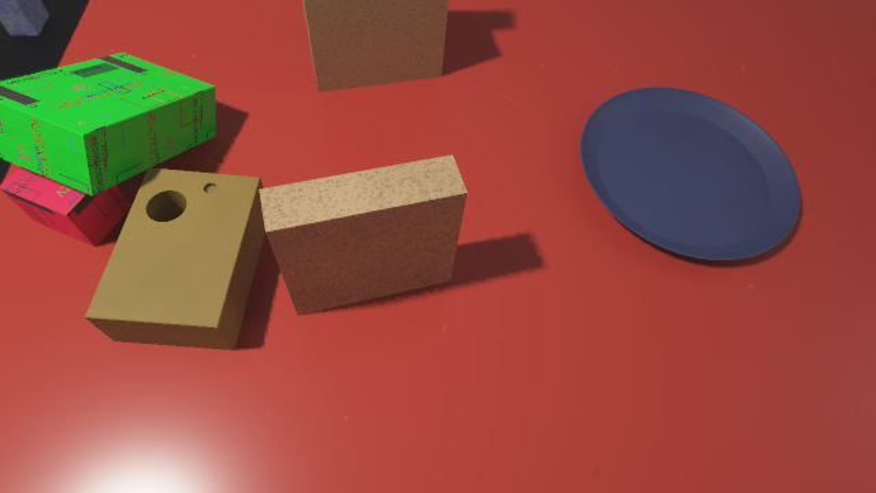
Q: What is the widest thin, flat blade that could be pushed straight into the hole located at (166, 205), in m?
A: 0.02
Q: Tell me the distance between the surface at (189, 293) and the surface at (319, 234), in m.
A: 0.09
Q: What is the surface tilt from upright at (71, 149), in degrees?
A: 26
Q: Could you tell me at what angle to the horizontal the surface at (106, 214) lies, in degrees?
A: 90
